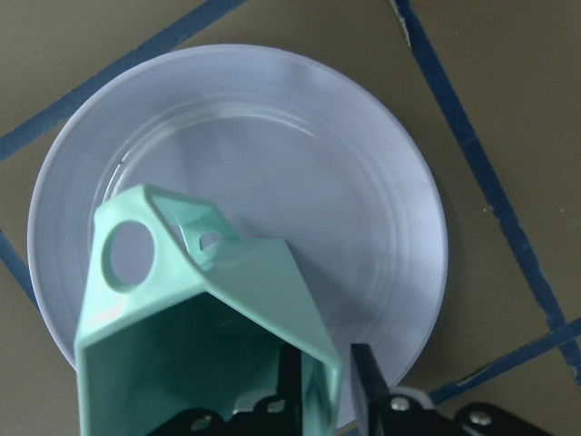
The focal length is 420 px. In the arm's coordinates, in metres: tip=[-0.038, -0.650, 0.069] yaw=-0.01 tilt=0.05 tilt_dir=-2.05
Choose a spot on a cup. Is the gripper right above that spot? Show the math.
Cup: pixel (210, 310)
Going straight down, the gripper lands at: (325, 370)
Offset right in the image: about -0.058 m
Offset up in the image: about 0.001 m
Image right, in the arm's axes = (cos(yaw), sin(yaw)) = (cos(-0.01), sin(-0.01)) = (1.000, -0.010)
Image up, in the arm's axes = (-sin(yaw), cos(yaw)) = (0.010, 1.000)
Move = offset right * image right + offset up * image up = -0.058 * (1.000, -0.010) + 0.001 * (0.010, 1.000) = (-0.058, 0.002) m
New position = tip + move = (-0.038, -0.650) + (-0.058, 0.002) = (-0.096, -0.648) m
Length of the move = sqrt((-0.058)^2 + 0.002^2) = 0.058 m
Lined up (within 0.02 m)? 0.058 >= 0.02, so no
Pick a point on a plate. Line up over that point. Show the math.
Plate: pixel (309, 146)
Going straight down, the gripper lands at: (325, 370)
Offset right in the image: about -0.004 m
Offset up in the image: about 0.085 m
Image right, in the arm's axes = (cos(yaw), sin(yaw)) = (cos(-0.01), sin(-0.01)) = (1.000, -0.010)
Image up, in the arm's axes = (-sin(yaw), cos(yaw)) = (0.010, 1.000)
Move = offset right * image right + offset up * image up = -0.004 * (1.000, -0.010) + 0.085 * (0.010, 1.000) = (-0.003, 0.085) m
New position = tip + move = (-0.038, -0.650) + (-0.003, 0.085) = (-0.041, -0.565) m
Length of the move = sqrt((-0.003)^2 + 0.085^2) = 0.085 m
Lined up already (within 0.02 m)? 0.085 >= 0.02, so no
